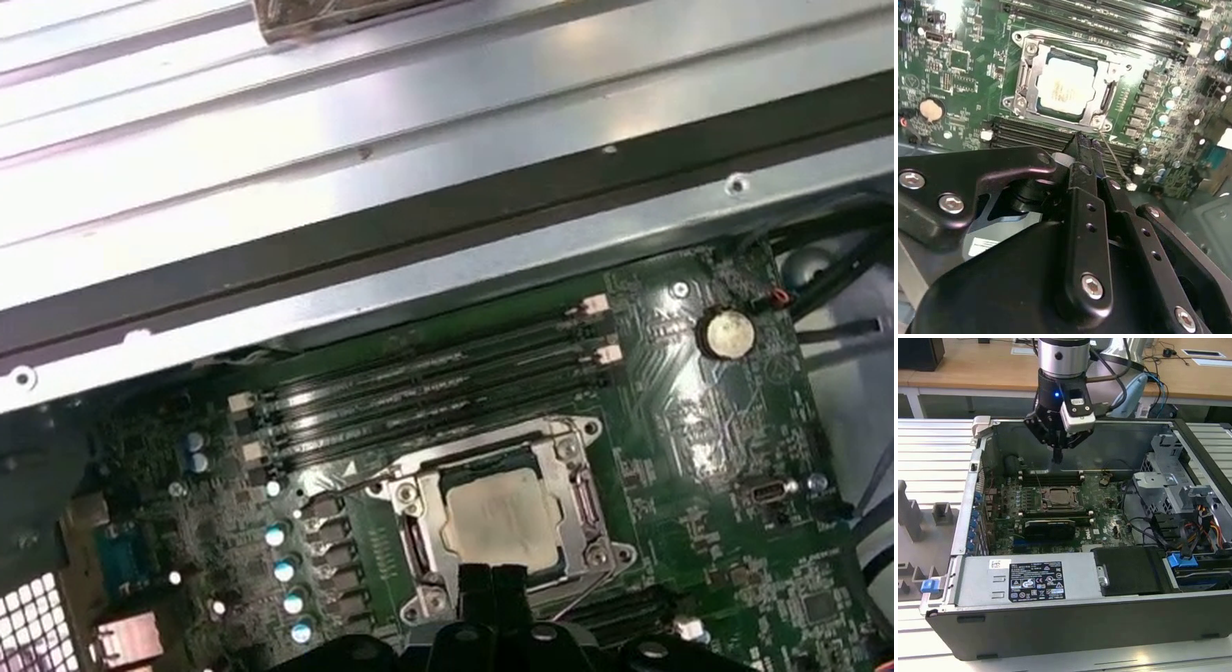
The cpu cover near x=588, y=512 is at a depth of 25.5 cm.
The camera depth at the surface at x=157, y=328 is 11.6 cm.
The Euclidean distance from the surface at x=810, y=67 to the cpu cover near x=588, y=512 measures 23.2 cm.
The distance from the camera to the surface at x=421, y=261 comes out to 11.6 cm.
The surface at x=647, y=234 sits 11.7 cm from the camera.
